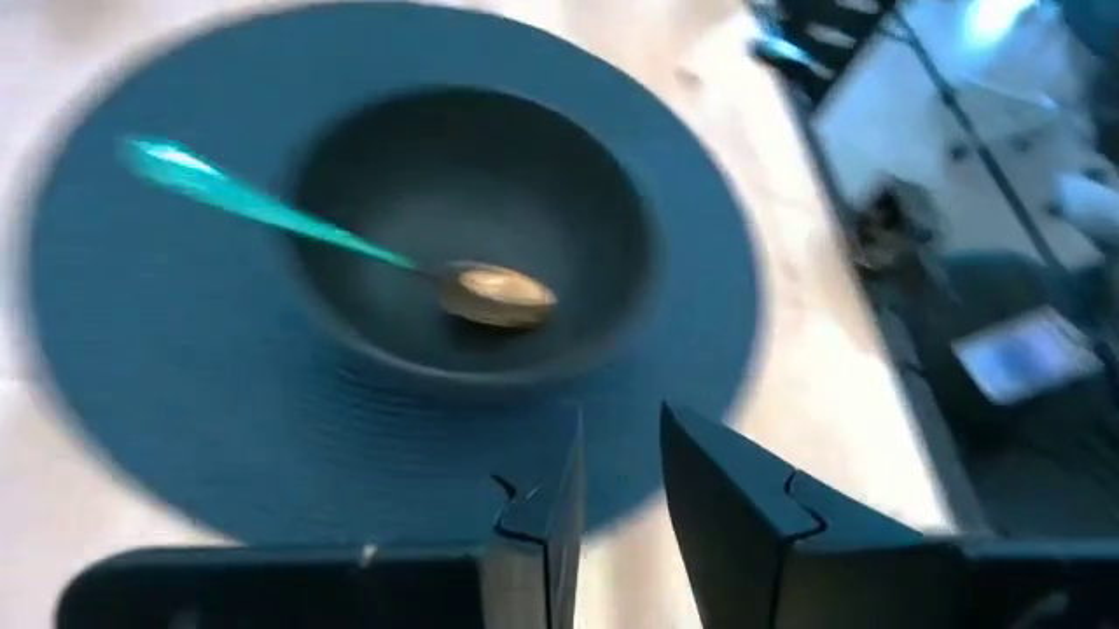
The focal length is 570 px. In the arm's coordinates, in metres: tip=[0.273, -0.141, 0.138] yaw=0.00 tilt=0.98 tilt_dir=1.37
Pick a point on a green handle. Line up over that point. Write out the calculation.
Green handle: pixel (161, 163)
Spot straight below the gripper: (488, 566)
Gap right in the image ~ -0.123 m
Gap up in the image ~ 0.088 m
Image right, in the arm's axes = (cos(yaw), sin(yaw)) = (cos(0.00), sin(0.00)) = (1.000, 0.000)
Image up, in the arm's axes = (-sin(yaw), cos(yaw)) = (0.000, 1.000)
Move = gap right * image right + gap up * image up = -0.123 * (1.000, 0.000) + 0.088 * (0.000, 1.000) = (-0.123, 0.088) m
New position = tip + move = (0.273, -0.141) + (-0.123, 0.088) = (0.150, -0.053) m
Distance to move = sqrt((-0.123)**2 + 0.088**2) = 0.151 m
Lined up already (within 0.02 m)? 0.151 >= 0.02, so no
